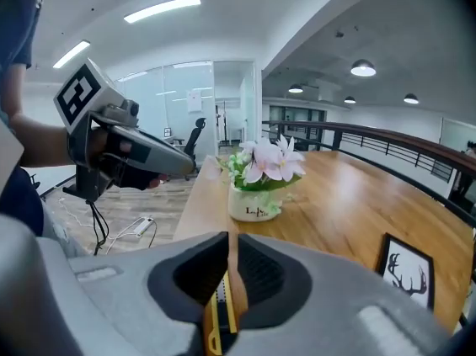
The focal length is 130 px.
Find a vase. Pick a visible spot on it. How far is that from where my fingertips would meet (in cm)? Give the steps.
Where the fingertips would meet: pixel (223, 229), depth ≈ 10.7 cm
Vase: pixel (254, 207), depth ≈ 25.8 cm
Ahead = object depth − fingertip depth = 25.8 − 10.7 = 15.1 cm
Right of the fingertips ≈ 5.6 cm
Down from the fingertips ≈ 2.6 cm
Straight-line distance = √(ahead² + right² + down²) = √(15.1² + 5.6² + 2.6²) = 16.3 cm
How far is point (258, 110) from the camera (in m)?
2.704
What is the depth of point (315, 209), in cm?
29.2
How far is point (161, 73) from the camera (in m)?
2.327
